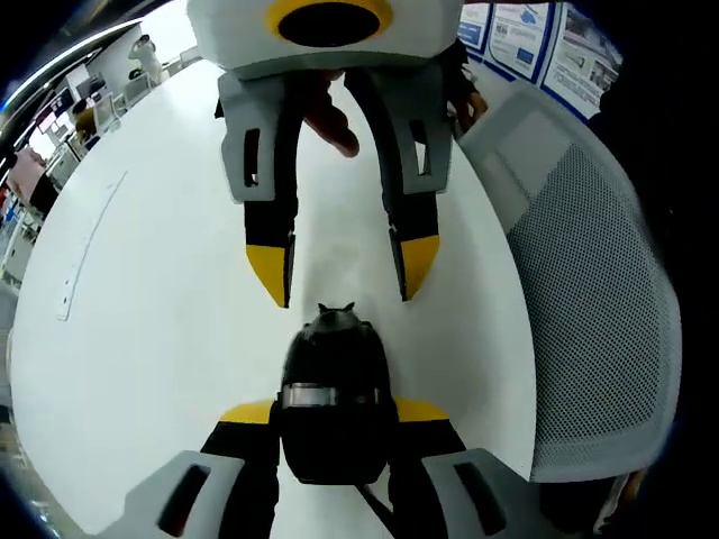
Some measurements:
1. Depth of point (425, 416) from the viewer?
around 8cm
2. Which one is more distant from the lens: point (154, 247) or point (275, 330)?
point (154, 247)
3. Please report the distance between the lens and point (481, 335).
around 17cm
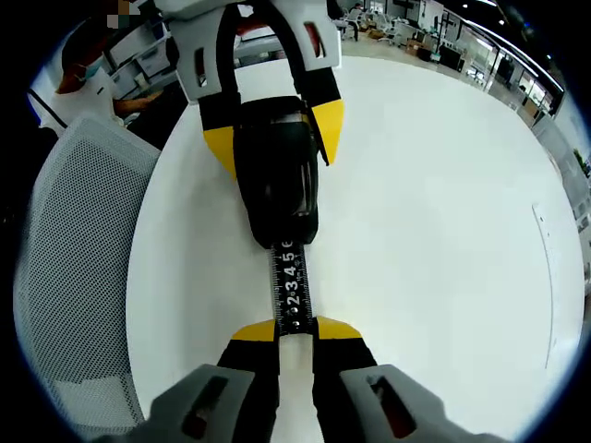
4. Depth of point (326, 285) from the viewer?
around 13cm
5. Which one is more distant from the lens: point (270, 63) or point (287, 313)?
point (270, 63)
6. Please report the distance between the lens and point (281, 311).
around 12cm
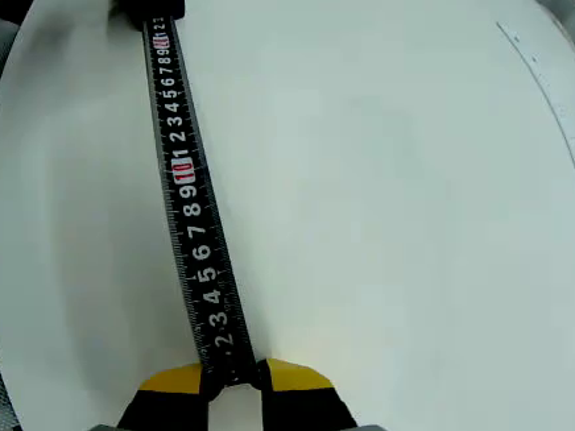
7. Depth of point (104, 429) from the viewer?
around 4cm
8. Which one is more distant from the lens: point (135, 352) or point (81, 61)?
point (81, 61)
9. Please report the distance between the lens and point (392, 79).
around 16cm
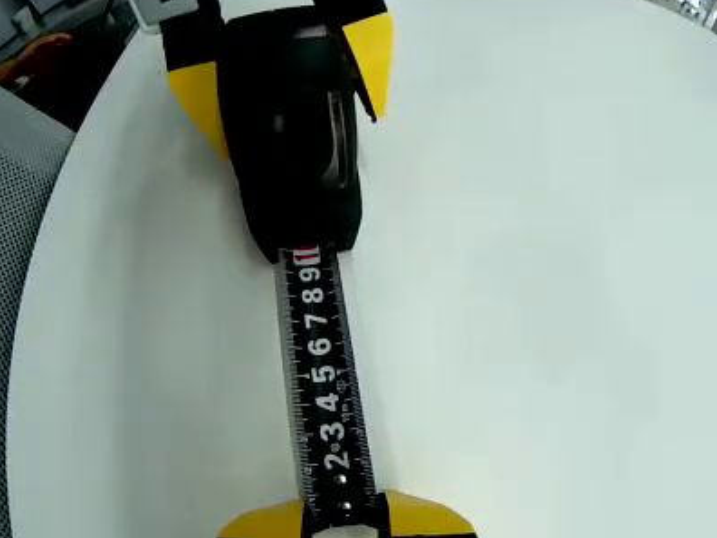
10. Depth of point (225, 424) from the viewer?
around 13cm
11. Which one is more distant from the lens: point (482, 142) or point (486, 417)?
point (482, 142)
12. Please report the distance between the lens and point (355, 212).
around 15cm
